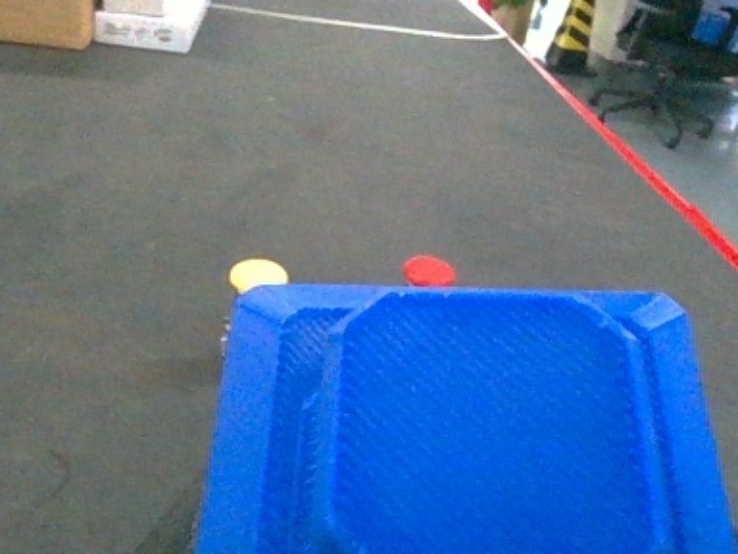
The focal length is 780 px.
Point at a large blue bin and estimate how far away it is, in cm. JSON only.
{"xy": [466, 531], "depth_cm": 6.3}
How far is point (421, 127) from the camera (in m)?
1.08
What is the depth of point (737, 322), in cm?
76.1
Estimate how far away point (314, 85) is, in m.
1.16
